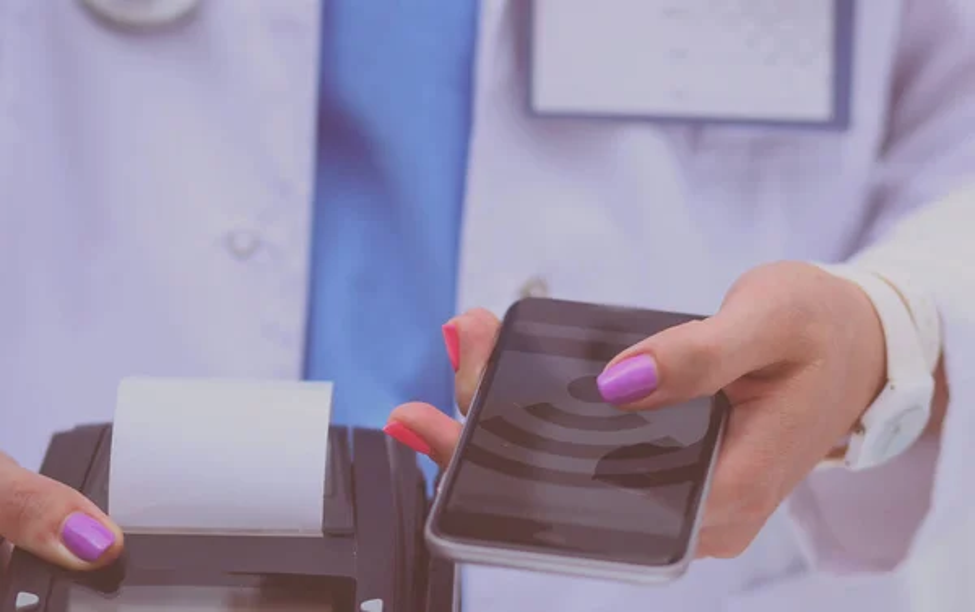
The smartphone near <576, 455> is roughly 6.9 centimeters across.
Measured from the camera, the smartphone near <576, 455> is 48.7 centimeters away.
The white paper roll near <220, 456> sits 50.0 centimeters from the camera.
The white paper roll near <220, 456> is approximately 5.7 centimeters in width.
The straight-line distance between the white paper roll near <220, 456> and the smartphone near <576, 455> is 9.6 centimeters.
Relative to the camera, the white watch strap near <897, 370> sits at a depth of 56.9 centimeters.
